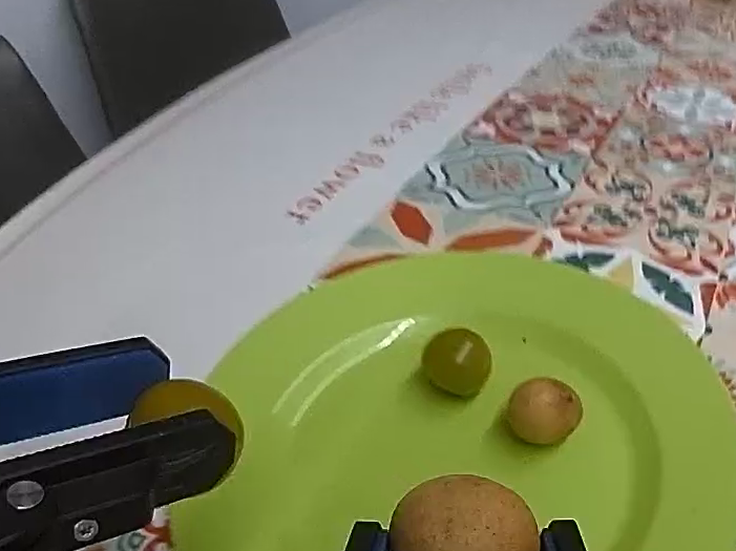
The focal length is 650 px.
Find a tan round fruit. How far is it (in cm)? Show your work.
Pixel: (463, 541)
Opposite edges: (392, 545), (538, 545)
Size in pixels = 538 - 392 = 146 px
True size ≈ 2.6 cm
Depth = focal length * true size / size in pixels = 650 * 2.6 / 146 = 11.6 cm
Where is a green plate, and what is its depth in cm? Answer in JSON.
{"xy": [340, 412], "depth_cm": 26.6}
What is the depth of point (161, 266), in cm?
35.7
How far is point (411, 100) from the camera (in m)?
0.495
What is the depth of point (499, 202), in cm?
38.1
